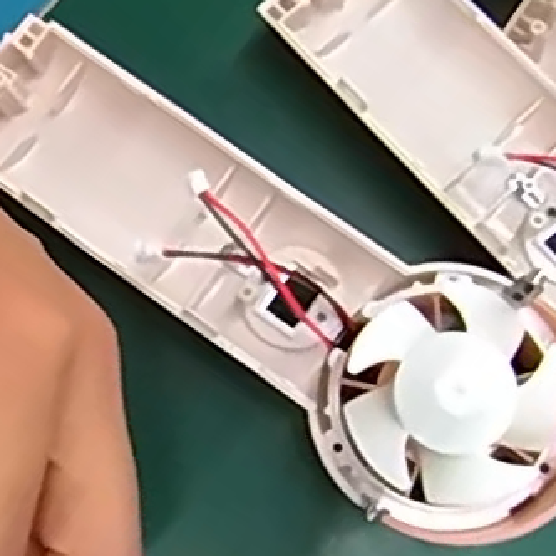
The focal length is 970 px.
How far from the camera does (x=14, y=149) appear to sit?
257 mm

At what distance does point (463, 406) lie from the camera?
207 mm

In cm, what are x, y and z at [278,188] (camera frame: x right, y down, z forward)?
(0.0, -2.2, 24.0)

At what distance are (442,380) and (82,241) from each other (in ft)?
0.309

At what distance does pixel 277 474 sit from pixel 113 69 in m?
0.114

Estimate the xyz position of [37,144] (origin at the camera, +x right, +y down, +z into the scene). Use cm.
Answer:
(-6.3, -3.5, 25.7)

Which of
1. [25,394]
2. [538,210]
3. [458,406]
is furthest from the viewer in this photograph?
[538,210]

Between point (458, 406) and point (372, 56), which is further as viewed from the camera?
point (372, 56)

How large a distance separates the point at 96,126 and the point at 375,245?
0.081 metres

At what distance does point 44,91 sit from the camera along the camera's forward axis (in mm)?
257

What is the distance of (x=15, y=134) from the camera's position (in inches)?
10.14

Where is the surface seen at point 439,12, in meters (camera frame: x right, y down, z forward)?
(0.042, -0.070, 0.254)

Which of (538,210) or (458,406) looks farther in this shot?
(538,210)

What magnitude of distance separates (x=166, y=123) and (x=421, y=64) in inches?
2.80

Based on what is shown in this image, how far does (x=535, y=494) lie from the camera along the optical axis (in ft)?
0.729

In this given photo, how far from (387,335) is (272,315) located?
3.7 centimetres

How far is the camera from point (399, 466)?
0.207m

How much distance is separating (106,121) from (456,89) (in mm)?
94

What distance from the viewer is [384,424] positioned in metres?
0.212

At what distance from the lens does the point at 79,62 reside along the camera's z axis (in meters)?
0.251

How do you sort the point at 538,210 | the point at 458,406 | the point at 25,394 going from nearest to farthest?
the point at 25,394 < the point at 458,406 < the point at 538,210

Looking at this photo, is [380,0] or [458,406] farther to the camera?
[380,0]

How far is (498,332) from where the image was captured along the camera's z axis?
0.708 ft
